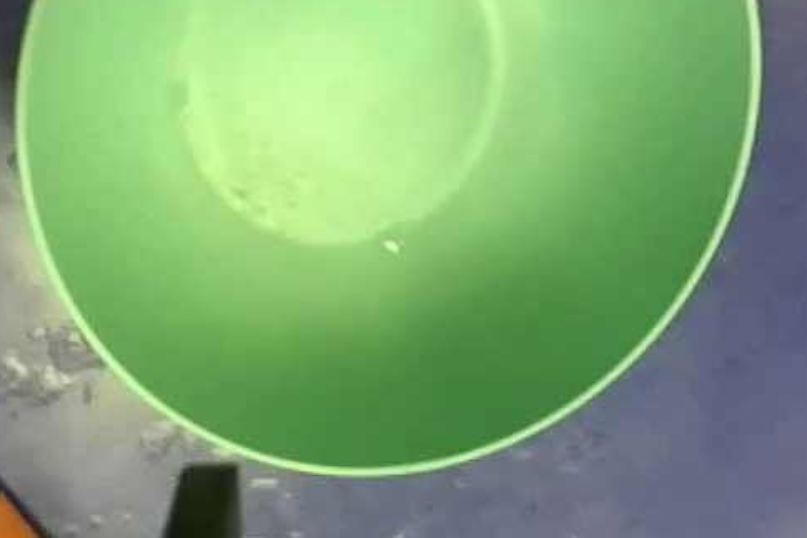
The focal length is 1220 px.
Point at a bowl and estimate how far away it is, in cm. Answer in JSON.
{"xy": [376, 104], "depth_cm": 33.0}
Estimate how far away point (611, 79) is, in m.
0.305
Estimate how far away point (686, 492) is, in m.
0.412
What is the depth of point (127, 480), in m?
0.359
